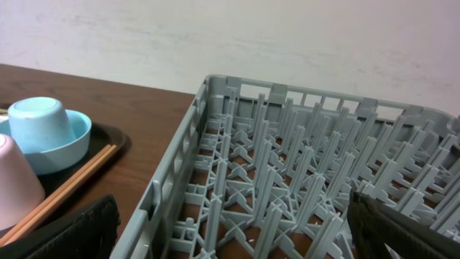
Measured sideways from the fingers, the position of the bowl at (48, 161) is 231 mm to the left.
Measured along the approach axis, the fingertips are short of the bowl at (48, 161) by 178 mm.
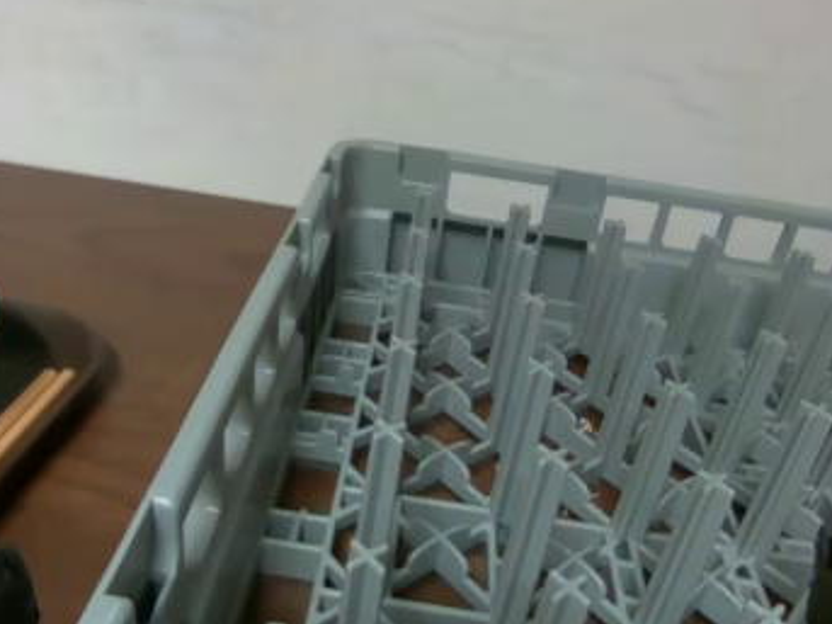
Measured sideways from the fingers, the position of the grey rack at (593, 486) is 87 mm to the right.
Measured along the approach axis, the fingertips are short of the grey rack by 233 mm.
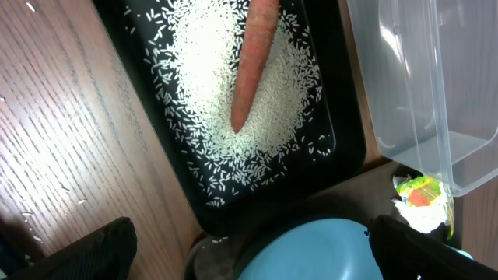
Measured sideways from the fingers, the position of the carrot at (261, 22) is 10 mm to the right.
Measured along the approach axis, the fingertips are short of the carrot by 167 mm.
